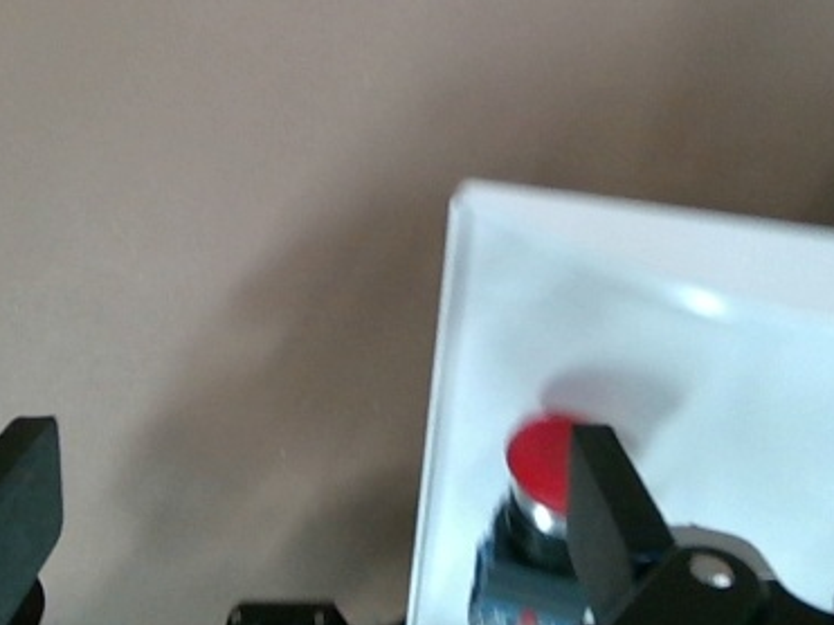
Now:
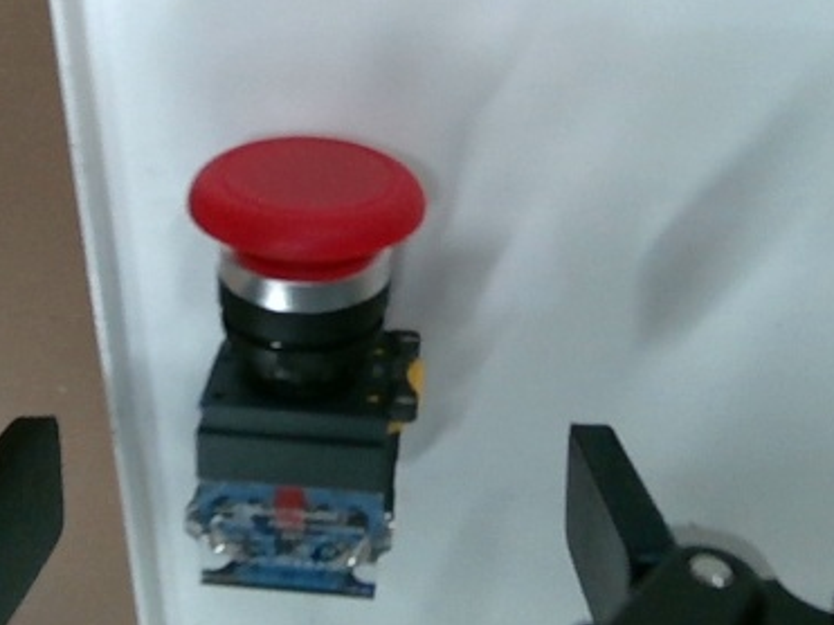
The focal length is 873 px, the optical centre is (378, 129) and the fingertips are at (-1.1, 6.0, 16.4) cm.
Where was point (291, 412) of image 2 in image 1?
[536, 572]
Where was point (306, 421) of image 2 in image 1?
[544, 580]
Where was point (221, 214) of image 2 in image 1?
[519, 463]
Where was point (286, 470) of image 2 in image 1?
[529, 602]
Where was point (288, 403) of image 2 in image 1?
[536, 567]
